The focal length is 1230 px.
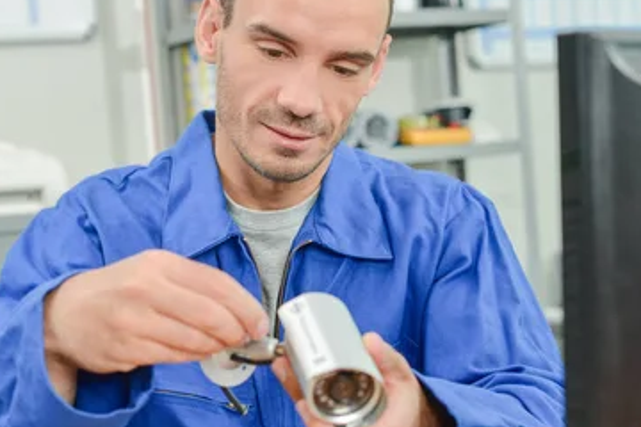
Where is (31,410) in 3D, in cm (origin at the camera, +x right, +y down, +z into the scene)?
(-23, 16, 98)

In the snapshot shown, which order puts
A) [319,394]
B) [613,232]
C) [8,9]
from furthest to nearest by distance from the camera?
[8,9] → [319,394] → [613,232]

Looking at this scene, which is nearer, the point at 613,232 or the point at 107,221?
the point at 613,232

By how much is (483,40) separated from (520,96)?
0.36 m

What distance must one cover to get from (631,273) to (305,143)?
706 millimetres

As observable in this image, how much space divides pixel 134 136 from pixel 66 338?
223 centimetres

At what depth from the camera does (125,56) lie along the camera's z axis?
3.16 metres

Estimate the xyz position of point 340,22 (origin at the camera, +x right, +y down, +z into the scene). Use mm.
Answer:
(23, -217, 1394)

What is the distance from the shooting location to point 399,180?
156 cm

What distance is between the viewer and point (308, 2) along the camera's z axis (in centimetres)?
140

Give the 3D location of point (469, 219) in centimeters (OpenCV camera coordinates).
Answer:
(18, 1, 149)

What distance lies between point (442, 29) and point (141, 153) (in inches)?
38.1

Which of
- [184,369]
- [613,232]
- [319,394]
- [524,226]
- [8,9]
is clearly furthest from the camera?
[524,226]

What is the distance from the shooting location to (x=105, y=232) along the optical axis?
54.9 inches

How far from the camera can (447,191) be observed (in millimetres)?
1533

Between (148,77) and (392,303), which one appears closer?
(392,303)

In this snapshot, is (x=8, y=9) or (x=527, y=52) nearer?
(x=8, y=9)

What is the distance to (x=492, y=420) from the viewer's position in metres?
1.09

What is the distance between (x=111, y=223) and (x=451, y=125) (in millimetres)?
1993

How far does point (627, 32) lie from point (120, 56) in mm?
2508

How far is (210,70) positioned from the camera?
2987 millimetres

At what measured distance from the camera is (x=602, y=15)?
155 inches

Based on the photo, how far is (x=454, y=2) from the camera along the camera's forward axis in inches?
129
